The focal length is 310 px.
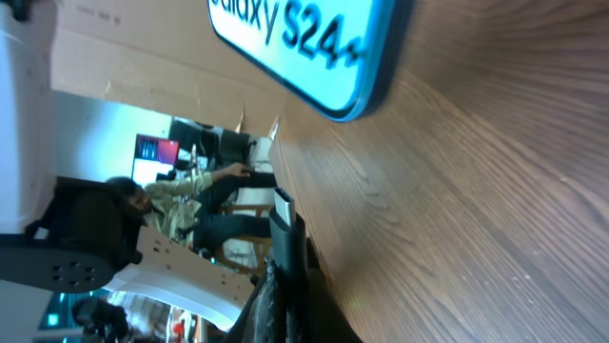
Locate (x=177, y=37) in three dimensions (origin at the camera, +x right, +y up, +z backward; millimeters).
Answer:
(-299, 318, -736)

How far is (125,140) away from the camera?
3.29 metres

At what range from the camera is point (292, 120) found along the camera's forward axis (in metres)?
0.82

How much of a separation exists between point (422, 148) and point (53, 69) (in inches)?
31.65

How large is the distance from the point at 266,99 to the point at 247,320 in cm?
84.7

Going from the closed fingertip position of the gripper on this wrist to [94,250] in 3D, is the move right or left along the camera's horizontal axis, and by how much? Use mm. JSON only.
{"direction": "left", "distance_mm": 184}

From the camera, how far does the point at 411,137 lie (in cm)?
41.7

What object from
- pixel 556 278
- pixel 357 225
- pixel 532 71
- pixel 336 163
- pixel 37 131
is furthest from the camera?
pixel 336 163

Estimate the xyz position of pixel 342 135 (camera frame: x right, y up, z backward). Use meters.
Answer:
(0.075, 0.065, -0.581)

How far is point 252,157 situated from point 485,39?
127.22 inches

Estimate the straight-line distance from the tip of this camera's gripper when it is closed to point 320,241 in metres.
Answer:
0.50

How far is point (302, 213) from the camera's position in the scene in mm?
675

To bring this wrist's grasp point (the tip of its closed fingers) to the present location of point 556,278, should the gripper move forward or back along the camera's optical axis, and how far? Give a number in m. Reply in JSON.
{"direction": "forward", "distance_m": 0.151}

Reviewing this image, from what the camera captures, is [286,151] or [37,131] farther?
[286,151]

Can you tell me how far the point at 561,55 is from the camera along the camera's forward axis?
0.884ft

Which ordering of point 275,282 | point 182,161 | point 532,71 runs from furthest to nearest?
1. point 182,161
2. point 532,71
3. point 275,282

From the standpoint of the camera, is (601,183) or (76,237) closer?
(601,183)

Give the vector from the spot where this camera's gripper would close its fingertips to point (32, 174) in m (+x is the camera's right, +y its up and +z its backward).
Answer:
(-0.206, 0.031, -0.139)

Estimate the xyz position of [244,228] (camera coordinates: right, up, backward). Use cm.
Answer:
(-37.6, -37.6, -200.6)

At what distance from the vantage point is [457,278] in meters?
0.32

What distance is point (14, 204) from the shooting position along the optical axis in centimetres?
23.4

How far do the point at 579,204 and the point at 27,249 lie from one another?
0.45 metres

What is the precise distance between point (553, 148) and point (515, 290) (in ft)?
0.42

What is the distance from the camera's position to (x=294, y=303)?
0.08 meters

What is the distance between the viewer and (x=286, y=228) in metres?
0.08

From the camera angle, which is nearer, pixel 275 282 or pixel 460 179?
pixel 275 282

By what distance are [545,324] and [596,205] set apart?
103 mm
